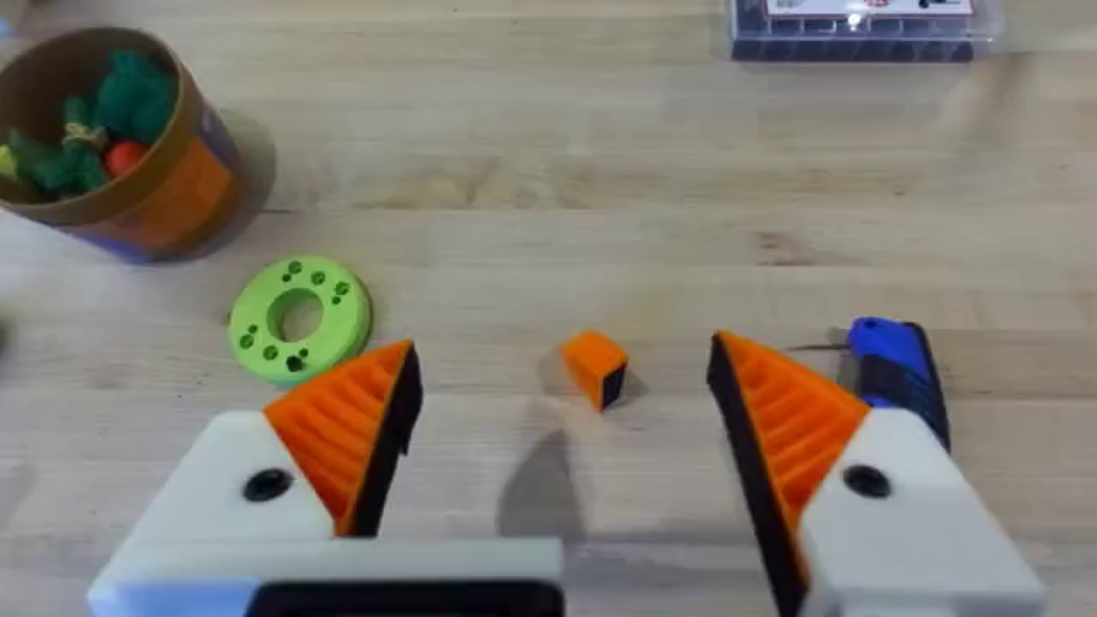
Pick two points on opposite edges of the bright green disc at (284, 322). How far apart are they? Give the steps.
Actual size ≈ 9.4 cm
Endpoints: (232, 349), (364, 283)
Apparent size = √((364 - 232)² + (349 - 283)²) = 148 px
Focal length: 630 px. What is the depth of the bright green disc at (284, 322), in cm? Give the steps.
Distance from the camera = focal length × actual size / apparent size = 630 × 9.4 / 148 = 40.0 cm
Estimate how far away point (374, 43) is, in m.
0.523
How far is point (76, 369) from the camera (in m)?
0.428
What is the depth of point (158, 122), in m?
0.406
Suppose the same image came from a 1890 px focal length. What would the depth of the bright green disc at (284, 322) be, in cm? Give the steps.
Distance from the camera = focal length × actual size / apparent size = 1890 × 9.4 / 148 = 120.0 cm
